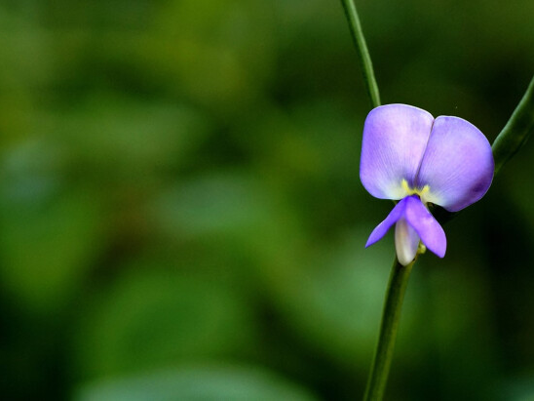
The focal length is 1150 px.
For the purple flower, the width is 1.9cm.
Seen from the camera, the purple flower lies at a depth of 16.8cm.
